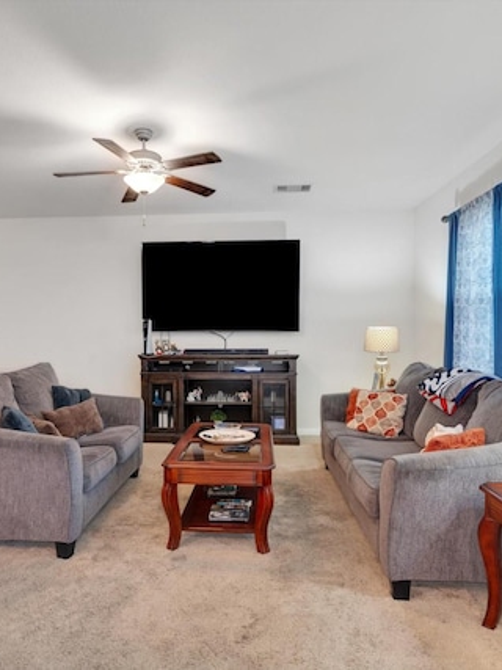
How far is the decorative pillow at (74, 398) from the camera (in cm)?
382.2
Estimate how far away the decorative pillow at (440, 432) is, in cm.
271.9
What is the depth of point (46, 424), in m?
3.121
